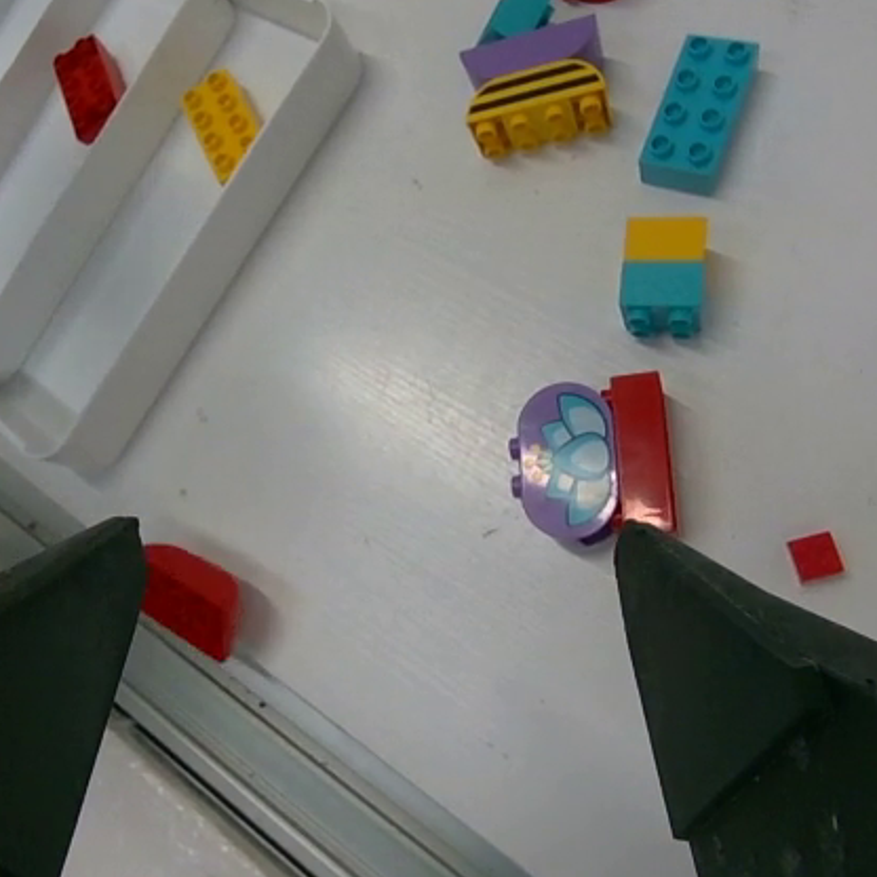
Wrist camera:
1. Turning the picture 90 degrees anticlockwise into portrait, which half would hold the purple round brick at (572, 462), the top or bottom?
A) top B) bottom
A
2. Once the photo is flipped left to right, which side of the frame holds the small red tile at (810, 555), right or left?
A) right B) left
B
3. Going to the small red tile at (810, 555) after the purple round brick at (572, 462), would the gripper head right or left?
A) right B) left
A
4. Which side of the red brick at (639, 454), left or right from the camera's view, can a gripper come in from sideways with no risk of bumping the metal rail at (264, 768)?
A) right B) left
A
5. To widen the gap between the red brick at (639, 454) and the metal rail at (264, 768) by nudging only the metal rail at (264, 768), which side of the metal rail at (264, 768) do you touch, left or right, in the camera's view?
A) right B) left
A
